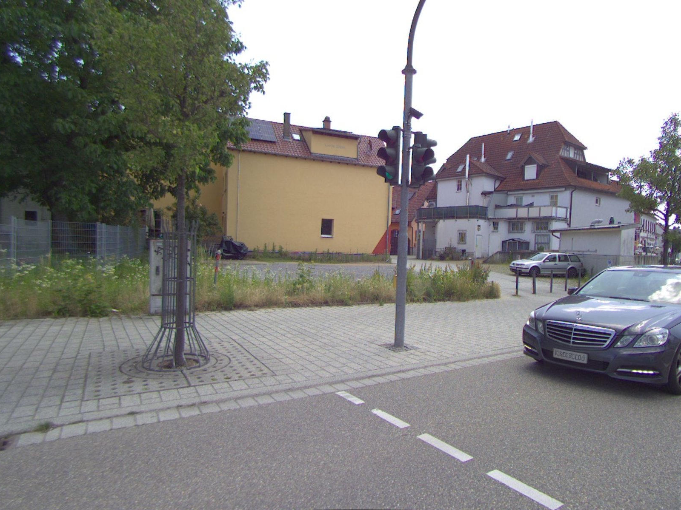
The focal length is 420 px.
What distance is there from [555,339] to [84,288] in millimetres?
8548

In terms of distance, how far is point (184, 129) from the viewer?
455cm

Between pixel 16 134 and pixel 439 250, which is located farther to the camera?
pixel 439 250

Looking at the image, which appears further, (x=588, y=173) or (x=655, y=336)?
(x=588, y=173)

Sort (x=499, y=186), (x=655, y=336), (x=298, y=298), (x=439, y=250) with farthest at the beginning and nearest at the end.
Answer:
(x=499, y=186) → (x=439, y=250) → (x=298, y=298) → (x=655, y=336)

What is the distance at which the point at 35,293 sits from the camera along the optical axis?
8.30m

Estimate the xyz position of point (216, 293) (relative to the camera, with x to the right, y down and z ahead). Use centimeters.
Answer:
(-290, 88, 999)

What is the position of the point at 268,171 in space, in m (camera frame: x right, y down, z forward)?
(-4.68, -5.27, 27.69)

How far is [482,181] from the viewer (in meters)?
41.1

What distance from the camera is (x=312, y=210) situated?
28911 mm

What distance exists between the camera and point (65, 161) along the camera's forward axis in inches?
646

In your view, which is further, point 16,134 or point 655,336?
point 16,134

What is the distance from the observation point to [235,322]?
315 inches

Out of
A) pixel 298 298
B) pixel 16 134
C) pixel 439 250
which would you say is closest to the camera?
pixel 298 298

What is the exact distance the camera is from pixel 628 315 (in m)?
5.04

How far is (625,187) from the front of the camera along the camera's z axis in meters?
14.6

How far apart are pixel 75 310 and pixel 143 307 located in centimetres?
118

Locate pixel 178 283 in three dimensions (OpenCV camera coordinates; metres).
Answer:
(-2.11, 0.36, 5.61)

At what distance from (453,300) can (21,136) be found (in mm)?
16237

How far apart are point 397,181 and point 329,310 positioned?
414 centimetres

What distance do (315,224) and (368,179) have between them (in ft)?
16.7

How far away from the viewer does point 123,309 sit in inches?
349

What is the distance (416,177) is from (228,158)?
1721cm
